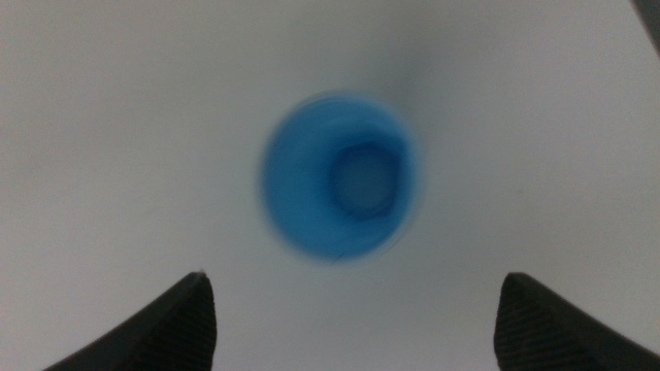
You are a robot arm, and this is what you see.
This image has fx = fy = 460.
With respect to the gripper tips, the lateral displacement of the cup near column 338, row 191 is 0.1 cm left.
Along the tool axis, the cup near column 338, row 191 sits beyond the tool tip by 13.8 cm.
